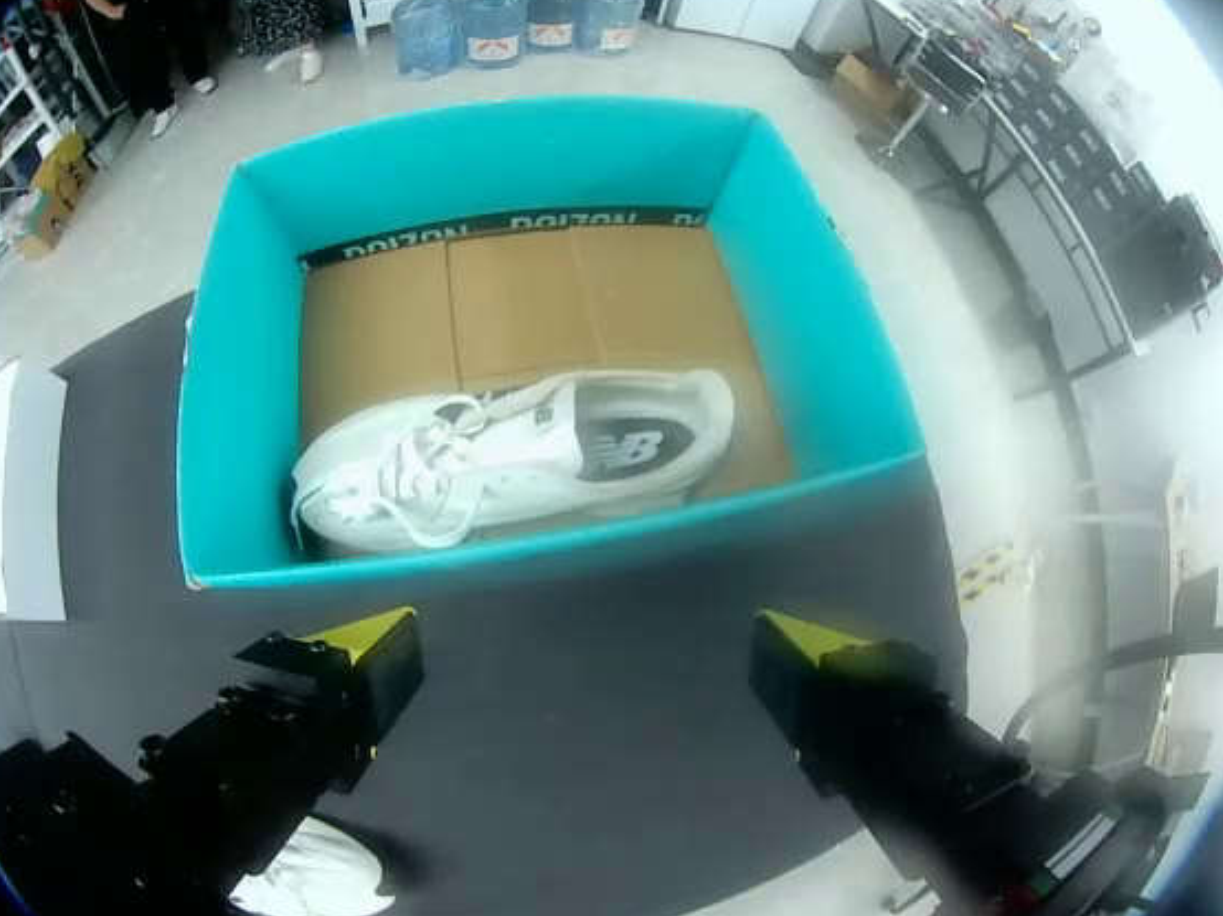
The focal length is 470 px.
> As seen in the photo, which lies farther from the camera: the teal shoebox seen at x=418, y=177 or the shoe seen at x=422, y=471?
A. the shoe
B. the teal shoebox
B.
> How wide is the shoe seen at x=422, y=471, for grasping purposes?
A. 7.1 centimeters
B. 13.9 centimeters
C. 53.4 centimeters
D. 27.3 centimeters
A.
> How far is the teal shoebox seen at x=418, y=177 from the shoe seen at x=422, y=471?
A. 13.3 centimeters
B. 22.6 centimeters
B.
